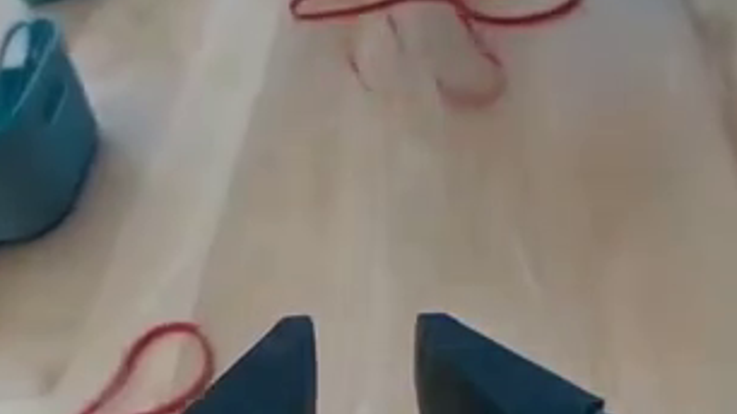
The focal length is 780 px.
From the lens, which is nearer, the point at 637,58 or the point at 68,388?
the point at 68,388

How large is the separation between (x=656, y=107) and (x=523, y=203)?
6.3 centimetres

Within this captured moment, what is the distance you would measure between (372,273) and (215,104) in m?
0.145

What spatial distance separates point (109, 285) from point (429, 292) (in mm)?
130

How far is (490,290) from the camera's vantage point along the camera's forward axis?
0.255 m

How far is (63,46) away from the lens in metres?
0.346

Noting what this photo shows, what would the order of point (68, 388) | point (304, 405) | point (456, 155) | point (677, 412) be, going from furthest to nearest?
point (456, 155) > point (68, 388) > point (677, 412) > point (304, 405)

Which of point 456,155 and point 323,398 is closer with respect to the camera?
point 323,398

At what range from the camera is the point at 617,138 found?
288mm

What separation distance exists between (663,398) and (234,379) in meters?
0.166

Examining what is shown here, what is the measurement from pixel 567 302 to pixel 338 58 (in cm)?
17.9

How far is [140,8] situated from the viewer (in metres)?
0.471

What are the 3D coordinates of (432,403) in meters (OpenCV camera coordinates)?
(0.008, 0.024, 0.095)

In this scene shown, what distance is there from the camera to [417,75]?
0.346 meters

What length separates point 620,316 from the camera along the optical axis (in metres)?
0.236

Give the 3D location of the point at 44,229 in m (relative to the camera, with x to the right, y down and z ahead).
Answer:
(-0.146, 0.010, 0.339)

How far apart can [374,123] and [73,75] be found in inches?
5.71

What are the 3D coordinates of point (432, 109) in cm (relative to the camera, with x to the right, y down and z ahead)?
(2.5, -4.0, 32.7)

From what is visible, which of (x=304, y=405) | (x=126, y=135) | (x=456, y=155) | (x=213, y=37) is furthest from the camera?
(x=213, y=37)

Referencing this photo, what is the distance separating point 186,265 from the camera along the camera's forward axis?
0.981 feet

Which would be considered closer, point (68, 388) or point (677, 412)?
point (677, 412)

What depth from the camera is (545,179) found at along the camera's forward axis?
28.3 centimetres

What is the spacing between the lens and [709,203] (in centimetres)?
25.7
